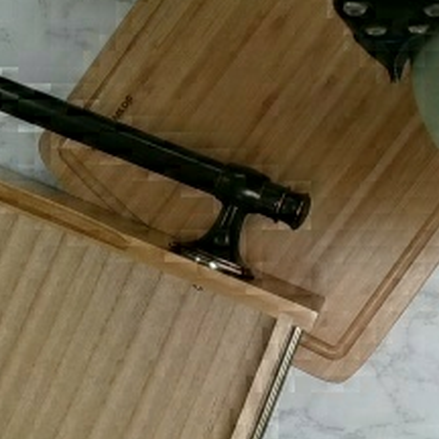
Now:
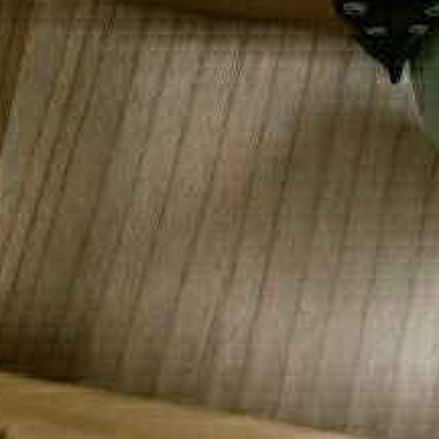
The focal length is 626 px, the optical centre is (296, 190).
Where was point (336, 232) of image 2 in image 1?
[50, 371]
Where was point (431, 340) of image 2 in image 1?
out of view
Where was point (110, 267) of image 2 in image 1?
out of view
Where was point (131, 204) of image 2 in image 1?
out of view
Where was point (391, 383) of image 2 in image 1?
out of view
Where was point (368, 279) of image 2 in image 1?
[64, 411]
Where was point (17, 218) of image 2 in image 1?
out of view
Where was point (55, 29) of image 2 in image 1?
out of view
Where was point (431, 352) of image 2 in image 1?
out of view
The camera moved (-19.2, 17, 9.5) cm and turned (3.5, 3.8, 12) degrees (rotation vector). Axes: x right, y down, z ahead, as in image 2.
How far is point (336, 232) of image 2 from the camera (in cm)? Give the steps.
In image 1: (50, 371)
Lens distortion: small
Without the rotation = (50, 371) rotated by (-3.5, -3.8, -12) degrees = (45, 473)
Disparity in x = 45 − 336 = -291 px
Pixels from centre = 45 − 296 = -251 px
Depth = (focal length × move right − pixels from centre × move ahead) ÷ disparity = (626 × (-19.2) − (-251) × 9.5) ÷ (-291) = (-12019.2 − (-2384.5)) ÷ (-291) = -9634.7 ÷ (-291) = 33.1 cm
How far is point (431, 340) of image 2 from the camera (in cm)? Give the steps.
In image 1: out of view, so can't triangulate
Estimated depth ≈ 32.4 cm
